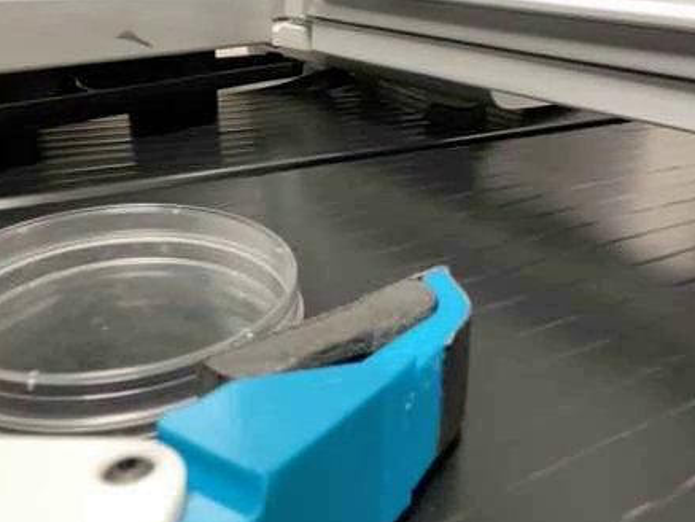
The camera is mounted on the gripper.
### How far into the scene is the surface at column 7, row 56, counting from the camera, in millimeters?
Maybe 317 millimeters.

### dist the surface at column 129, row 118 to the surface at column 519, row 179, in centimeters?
21.2 centimeters or so.

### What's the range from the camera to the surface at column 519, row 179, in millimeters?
Maybe 341 millimeters.

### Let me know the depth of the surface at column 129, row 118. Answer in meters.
Approximately 0.391 meters.

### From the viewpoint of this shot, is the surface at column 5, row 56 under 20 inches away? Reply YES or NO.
YES

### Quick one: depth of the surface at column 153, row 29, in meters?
That's 0.388 meters.

